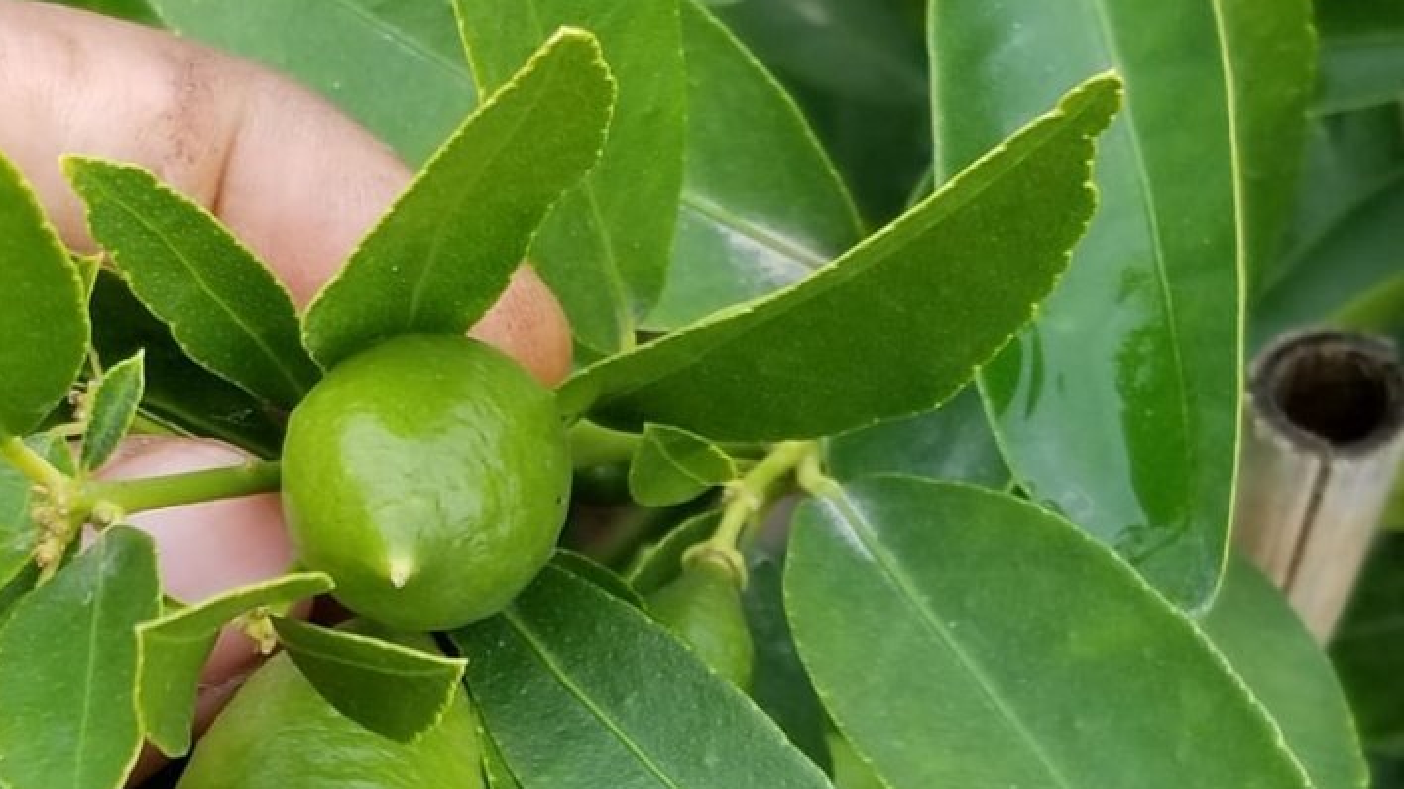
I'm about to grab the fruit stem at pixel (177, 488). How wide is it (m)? 0.003 metres
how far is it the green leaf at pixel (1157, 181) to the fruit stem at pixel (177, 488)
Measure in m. 0.112 metres
